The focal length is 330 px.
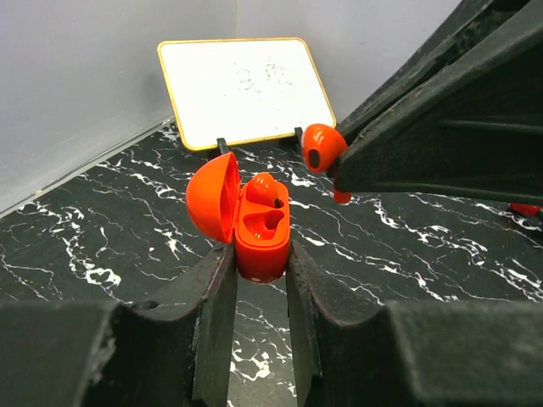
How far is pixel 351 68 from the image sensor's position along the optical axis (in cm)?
68.1

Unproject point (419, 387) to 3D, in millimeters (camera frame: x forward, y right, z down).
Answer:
(28, 13, 16)

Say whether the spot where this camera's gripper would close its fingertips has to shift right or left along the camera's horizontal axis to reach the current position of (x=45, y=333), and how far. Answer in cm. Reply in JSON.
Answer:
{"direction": "left", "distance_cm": 1.9}

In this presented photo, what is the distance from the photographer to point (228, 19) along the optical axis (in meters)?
0.743

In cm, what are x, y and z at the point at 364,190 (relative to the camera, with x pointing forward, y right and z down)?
(11.1, 3.3, -0.5)

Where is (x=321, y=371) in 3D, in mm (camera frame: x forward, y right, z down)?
(57, 10, 29)

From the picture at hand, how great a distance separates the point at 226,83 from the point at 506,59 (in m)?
0.550

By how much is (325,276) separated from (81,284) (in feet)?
1.155

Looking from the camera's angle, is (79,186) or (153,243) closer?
(153,243)

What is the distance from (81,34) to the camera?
0.473 metres

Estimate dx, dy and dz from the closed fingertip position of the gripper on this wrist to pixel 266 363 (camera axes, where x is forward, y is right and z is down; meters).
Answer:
(0.170, 0.003, 0.133)

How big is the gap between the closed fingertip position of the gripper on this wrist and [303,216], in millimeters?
336

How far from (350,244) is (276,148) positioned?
245 millimetres

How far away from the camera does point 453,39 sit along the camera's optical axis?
10.4cm

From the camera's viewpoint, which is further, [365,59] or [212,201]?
[365,59]

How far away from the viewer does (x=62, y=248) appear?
0.400m

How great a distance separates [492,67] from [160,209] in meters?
0.431

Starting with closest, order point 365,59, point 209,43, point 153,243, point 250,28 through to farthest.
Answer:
point 153,243 < point 209,43 < point 365,59 < point 250,28

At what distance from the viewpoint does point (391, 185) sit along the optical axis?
11.0 cm

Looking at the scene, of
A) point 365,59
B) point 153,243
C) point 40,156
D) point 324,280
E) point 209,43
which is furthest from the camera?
point 365,59

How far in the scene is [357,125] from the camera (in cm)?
11.2

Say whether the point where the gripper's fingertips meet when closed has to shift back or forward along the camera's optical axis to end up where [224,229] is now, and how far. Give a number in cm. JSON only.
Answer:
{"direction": "back", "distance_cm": 3.2}

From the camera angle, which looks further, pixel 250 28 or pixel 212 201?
pixel 250 28

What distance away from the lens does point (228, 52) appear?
0.609 meters

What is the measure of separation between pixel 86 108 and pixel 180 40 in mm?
239

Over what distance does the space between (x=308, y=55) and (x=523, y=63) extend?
0.636 m

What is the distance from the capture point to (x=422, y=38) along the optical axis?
0.590m
